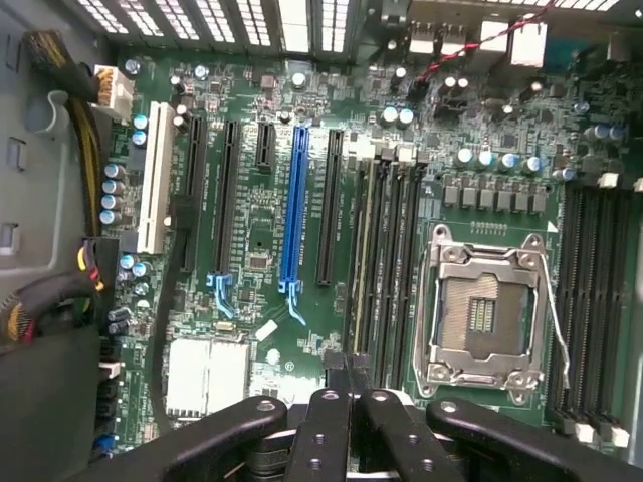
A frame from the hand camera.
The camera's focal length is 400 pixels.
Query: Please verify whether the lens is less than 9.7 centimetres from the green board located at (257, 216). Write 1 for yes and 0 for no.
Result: 0
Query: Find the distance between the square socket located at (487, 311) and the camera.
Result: About 23.6 centimetres.
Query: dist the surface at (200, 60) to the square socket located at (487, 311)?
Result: About 23.0 centimetres.
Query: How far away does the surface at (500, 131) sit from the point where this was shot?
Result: About 23.8 centimetres.
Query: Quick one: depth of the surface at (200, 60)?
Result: About 23.9 centimetres.
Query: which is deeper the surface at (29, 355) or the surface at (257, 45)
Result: The surface at (257, 45).
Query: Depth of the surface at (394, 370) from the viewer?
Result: About 23.5 centimetres.
